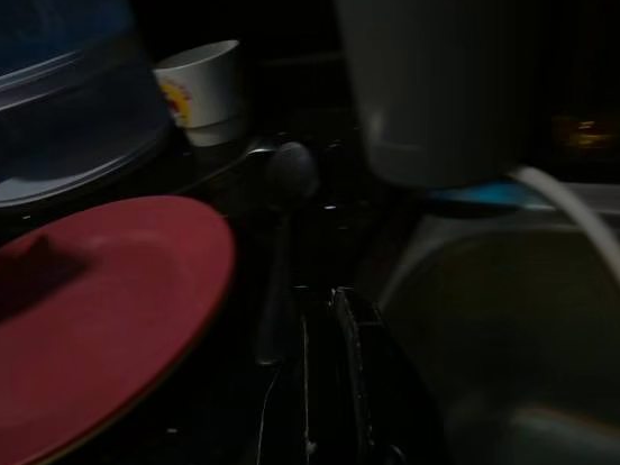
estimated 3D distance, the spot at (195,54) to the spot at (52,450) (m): 0.379
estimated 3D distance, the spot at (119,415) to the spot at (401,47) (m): 0.224
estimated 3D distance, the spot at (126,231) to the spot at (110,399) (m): 0.152
